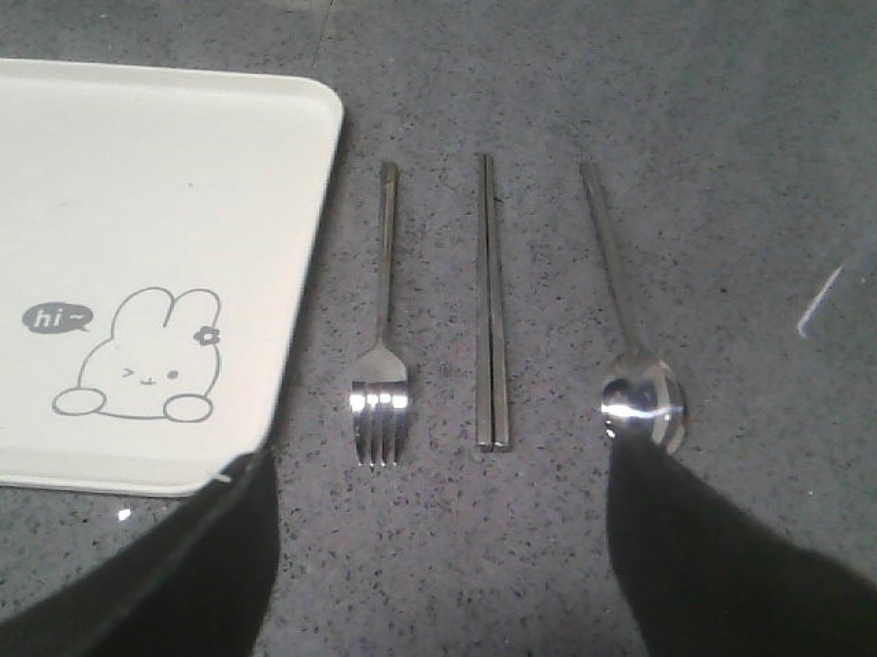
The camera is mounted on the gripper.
Question: Align with the fork near (378,390): left or right?
(1) left
(2) right
Answer: (1) left

Question: Is the tray near (162,190) on the left or right of the gripper as seen in the photo?
(1) left
(2) right
Answer: (1) left

Question: How far ahead along the tool axis is the spoon near (644,400) from the TCP?
(1) 168 millimetres
(2) 93 millimetres
Answer: (1) 168 millimetres

Question: Which side would I find the spoon near (644,400) on relative to my fingers, left or right?
(1) right
(2) left
Answer: (1) right

Question: Along the gripper's pointing direction, how far is the fingertip plane from the fork near (378,390)?
(1) 166 millimetres
(2) 350 millimetres
Answer: (1) 166 millimetres

